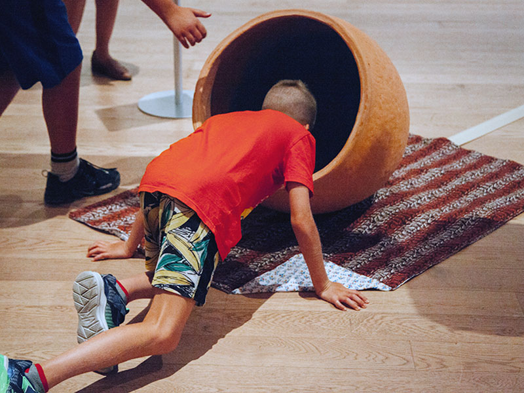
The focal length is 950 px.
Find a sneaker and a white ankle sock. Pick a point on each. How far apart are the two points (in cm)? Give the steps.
Sneaker: pixel (97, 307), depth ~ 210.5 cm
White ankle sock: pixel (65, 165), depth ~ 273.5 cm
Difference across the image ~ 39.4 cm
Depth difference = 273.5 - 210.5 = 63.0 cm
Distance = sqrt(difference across the image**2 + depth difference**2) = sqrt(39.4**2 + 63.0**2) = 74.3 cm
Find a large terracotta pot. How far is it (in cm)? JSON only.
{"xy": [336, 88], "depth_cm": 290.2}
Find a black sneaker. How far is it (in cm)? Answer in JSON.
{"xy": [80, 184], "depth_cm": 277.9}
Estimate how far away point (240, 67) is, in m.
2.784
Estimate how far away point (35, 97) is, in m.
3.531
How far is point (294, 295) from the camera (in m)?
2.367
